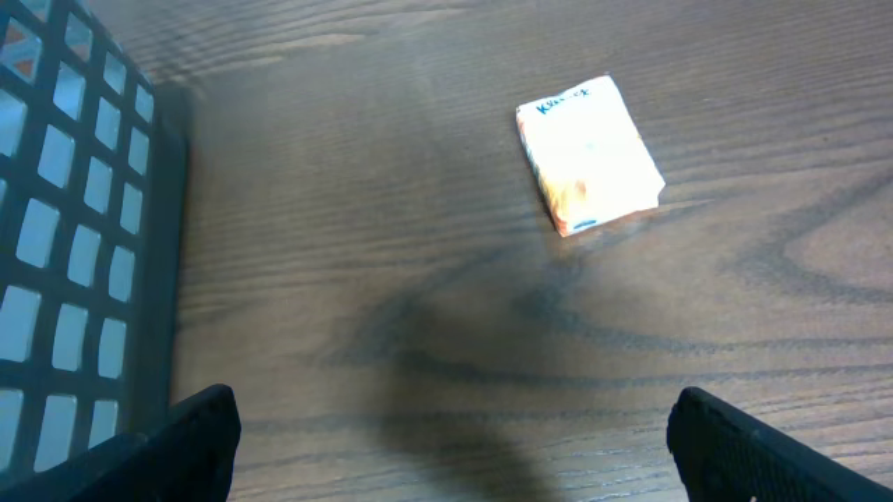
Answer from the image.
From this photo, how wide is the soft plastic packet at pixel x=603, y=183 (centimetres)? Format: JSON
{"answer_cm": 5.4}
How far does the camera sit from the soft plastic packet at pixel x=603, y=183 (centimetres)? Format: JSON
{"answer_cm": 22.4}
